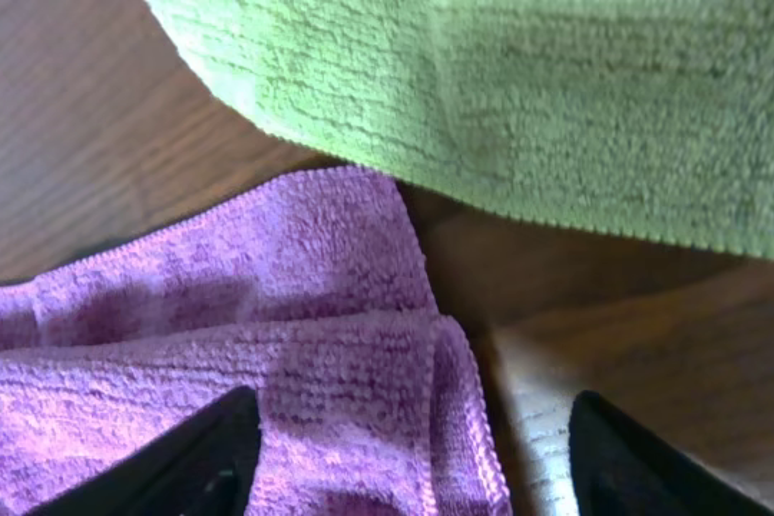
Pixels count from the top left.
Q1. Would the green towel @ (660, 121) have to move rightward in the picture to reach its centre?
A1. No

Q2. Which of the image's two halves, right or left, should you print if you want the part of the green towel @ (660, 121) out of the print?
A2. Left

